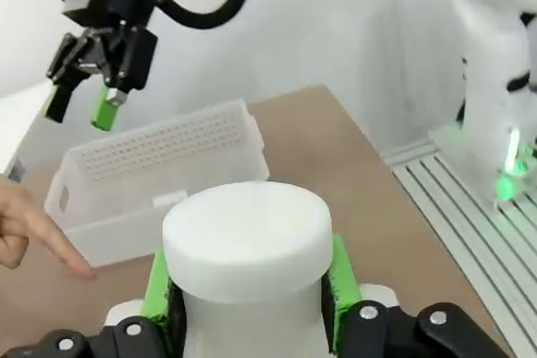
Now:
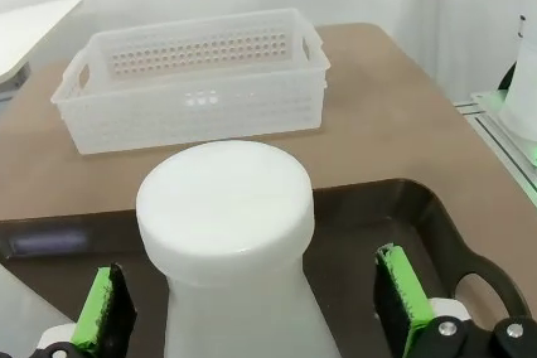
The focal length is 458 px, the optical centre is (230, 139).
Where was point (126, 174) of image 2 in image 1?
[112, 288]
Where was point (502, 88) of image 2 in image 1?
[459, 121]
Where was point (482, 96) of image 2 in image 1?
[438, 132]
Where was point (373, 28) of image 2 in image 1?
[323, 92]
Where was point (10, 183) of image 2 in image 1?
[18, 304]
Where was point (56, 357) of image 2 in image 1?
on the gripper
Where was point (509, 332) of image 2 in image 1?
on the gripper
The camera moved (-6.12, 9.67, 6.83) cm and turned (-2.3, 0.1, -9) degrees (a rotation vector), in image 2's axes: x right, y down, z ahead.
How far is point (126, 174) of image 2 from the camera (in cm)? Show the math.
Same point in image 1: (112, 288)
Lens distortion: too large to triangulate
Estimated depth ≈ 45.0 cm
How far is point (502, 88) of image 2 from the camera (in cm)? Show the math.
Same point in image 1: (459, 121)
Lens distortion: too large to triangulate
Estimated depth ≈ 75.7 cm
